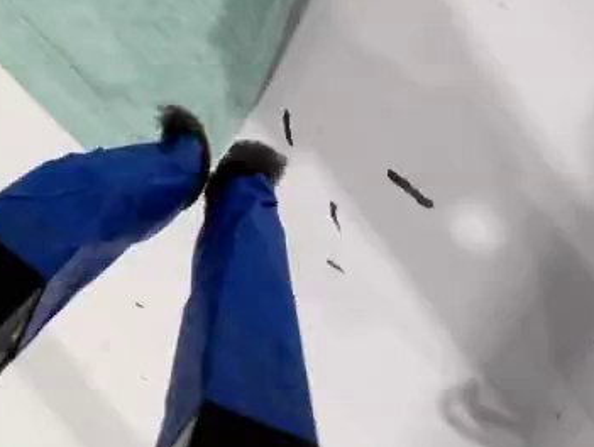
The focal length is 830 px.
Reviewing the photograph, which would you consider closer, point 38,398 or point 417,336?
point 417,336

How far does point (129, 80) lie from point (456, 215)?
0.11m

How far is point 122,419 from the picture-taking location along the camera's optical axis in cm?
31.9

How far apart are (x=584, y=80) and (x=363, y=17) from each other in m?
0.06

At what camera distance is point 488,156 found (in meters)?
0.22

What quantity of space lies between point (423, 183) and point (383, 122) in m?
0.02

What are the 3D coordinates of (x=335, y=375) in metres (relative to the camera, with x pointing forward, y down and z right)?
(0.270, 0.049, 0.012)

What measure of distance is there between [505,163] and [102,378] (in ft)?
0.58

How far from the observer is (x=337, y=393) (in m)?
0.27

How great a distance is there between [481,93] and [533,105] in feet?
0.04

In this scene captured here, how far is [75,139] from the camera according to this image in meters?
0.28

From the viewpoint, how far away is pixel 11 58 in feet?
0.90

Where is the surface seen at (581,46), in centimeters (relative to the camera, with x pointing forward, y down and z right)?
(20.5, -4.2, 6.6)

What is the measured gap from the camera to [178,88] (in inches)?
9.91

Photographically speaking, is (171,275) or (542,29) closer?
(542,29)

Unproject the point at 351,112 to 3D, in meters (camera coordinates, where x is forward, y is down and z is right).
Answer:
(0.234, -0.031, 0.015)

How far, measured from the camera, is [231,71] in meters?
0.24

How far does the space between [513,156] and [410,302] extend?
54mm

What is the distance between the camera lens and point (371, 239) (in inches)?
9.70

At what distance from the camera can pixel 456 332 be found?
0.25m
